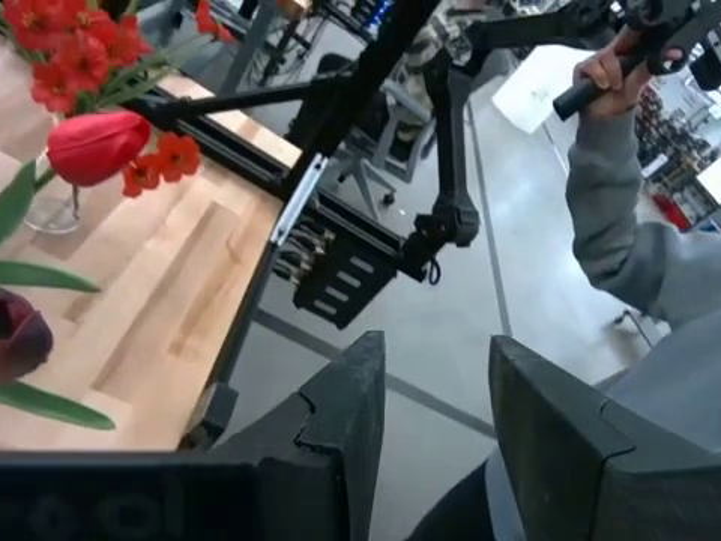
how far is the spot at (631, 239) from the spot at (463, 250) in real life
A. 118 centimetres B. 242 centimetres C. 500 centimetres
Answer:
B.
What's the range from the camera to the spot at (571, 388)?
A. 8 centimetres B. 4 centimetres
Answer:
A.
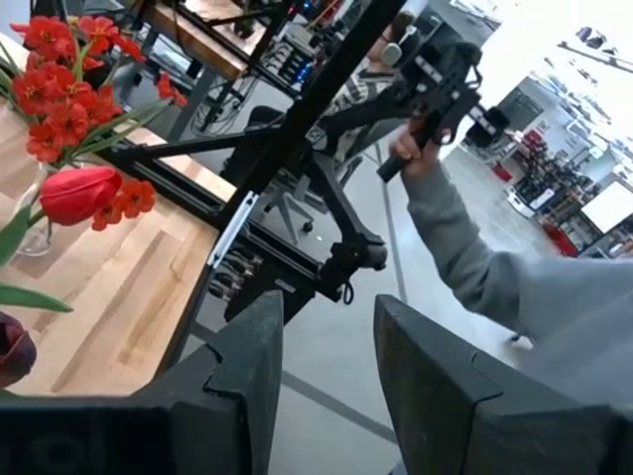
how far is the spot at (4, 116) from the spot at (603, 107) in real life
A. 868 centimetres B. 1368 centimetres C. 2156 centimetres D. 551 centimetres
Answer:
D.
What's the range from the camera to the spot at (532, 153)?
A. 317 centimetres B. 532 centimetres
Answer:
B.
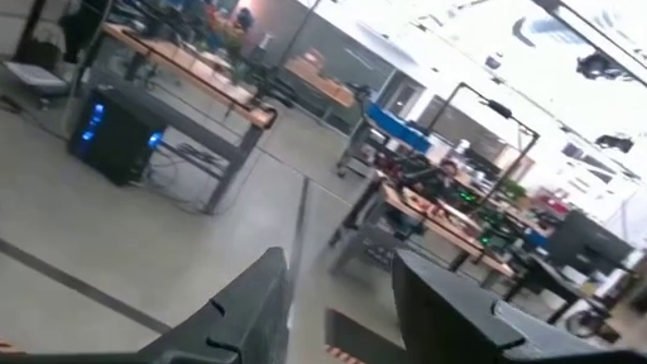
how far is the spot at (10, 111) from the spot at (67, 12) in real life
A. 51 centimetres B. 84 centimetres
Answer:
B.
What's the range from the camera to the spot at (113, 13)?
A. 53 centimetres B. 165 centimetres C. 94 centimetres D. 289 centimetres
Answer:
D.
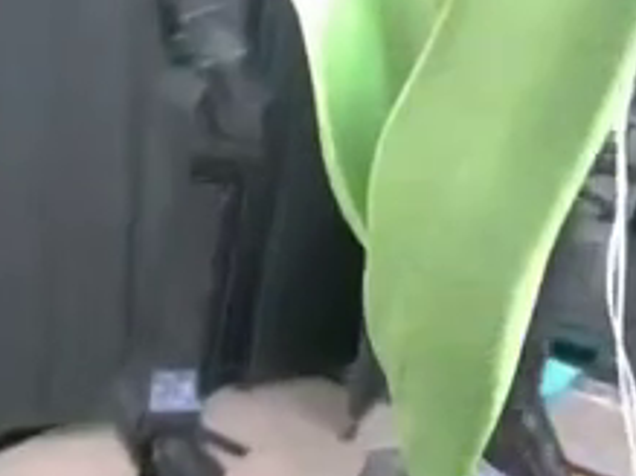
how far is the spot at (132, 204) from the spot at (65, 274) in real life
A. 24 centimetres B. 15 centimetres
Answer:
A.
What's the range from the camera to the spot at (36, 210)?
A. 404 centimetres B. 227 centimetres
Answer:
B.
